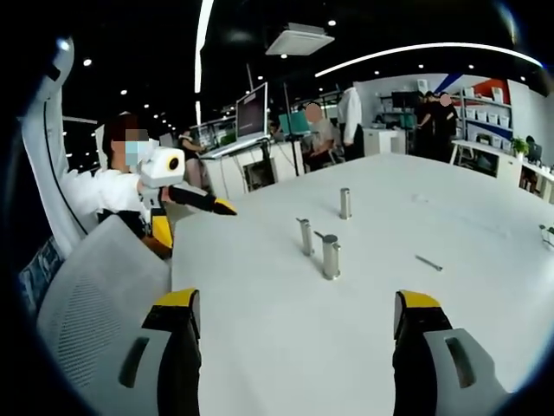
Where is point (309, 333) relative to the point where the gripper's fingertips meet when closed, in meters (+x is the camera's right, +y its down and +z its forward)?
(0.020, 0.073, 0.047)

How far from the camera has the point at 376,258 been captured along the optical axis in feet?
0.845

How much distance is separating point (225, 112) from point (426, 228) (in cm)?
543.2

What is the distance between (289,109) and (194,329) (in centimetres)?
204.2

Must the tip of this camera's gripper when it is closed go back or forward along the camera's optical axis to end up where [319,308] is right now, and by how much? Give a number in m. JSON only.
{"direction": "forward", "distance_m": 0.076}

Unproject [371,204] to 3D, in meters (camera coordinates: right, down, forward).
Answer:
(0.206, -0.019, 0.421)

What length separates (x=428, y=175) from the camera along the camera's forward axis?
1.796ft

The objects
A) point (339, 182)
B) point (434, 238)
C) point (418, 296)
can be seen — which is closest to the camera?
point (418, 296)

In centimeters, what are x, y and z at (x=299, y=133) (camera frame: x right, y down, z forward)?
(12.8, -86.1, 187.7)

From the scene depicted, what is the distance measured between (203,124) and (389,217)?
208.68 inches

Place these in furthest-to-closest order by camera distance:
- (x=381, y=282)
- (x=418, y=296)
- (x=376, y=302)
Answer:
(x=381, y=282) > (x=376, y=302) > (x=418, y=296)

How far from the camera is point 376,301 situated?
0.191 metres

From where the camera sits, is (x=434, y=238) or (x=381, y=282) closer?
(x=381, y=282)

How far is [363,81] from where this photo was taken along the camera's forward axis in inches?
174.29

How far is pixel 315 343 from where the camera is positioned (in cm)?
15.9

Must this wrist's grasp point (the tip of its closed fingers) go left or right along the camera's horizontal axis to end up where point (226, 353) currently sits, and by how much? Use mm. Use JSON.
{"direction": "left", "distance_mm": 74}

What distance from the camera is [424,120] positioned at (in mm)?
2693

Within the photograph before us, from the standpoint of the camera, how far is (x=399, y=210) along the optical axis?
371mm

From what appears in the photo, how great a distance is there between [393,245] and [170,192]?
0.408m

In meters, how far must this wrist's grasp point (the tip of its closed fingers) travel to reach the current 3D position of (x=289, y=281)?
0.133

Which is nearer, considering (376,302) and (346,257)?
(376,302)

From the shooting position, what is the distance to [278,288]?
9.59 inches

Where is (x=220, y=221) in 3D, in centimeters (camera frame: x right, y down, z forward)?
(-18.4, 2.6, 47.5)

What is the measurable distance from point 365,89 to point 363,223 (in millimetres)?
6138

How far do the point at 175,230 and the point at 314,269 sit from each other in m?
0.435

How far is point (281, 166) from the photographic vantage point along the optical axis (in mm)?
2292
